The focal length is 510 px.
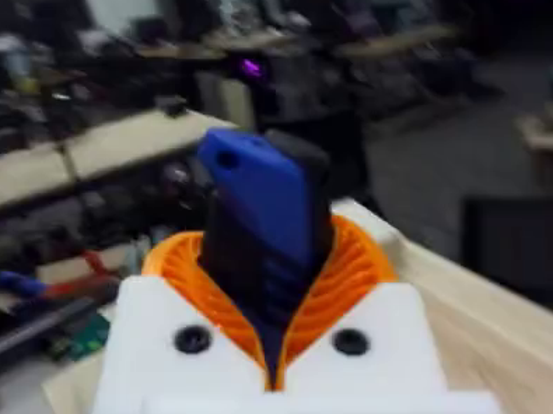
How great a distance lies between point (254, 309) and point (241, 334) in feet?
0.095

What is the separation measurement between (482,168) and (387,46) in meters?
1.584

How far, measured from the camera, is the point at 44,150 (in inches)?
123.11

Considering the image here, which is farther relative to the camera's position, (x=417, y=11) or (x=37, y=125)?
(x=417, y=11)

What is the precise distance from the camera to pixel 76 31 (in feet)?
16.922

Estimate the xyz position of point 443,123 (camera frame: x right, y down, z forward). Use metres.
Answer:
(1.410, -0.709, 4.390)

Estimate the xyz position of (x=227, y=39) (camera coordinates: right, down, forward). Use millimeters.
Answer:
(-480, -1633, 4960)

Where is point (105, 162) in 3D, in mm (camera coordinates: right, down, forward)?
(-848, -219, 2512)

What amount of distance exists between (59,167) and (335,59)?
2756 millimetres

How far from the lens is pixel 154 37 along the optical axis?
5398 mm

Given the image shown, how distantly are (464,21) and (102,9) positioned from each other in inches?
140.28

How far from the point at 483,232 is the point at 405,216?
5.941 ft

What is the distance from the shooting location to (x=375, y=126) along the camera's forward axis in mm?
4641

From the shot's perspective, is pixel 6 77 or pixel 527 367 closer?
pixel 527 367

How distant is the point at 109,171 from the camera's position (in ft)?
8.070

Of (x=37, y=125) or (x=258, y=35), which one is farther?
(x=258, y=35)

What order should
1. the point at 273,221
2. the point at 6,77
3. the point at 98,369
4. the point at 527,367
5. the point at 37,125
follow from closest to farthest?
the point at 273,221 → the point at 527,367 → the point at 98,369 → the point at 37,125 → the point at 6,77

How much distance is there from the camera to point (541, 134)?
322.9 cm

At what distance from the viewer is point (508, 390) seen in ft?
2.066

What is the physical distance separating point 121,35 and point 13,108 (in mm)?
1602

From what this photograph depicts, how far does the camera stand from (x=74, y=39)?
5.173m

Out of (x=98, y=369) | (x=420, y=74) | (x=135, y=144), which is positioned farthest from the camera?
(x=420, y=74)

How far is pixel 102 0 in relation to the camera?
514.9 centimetres
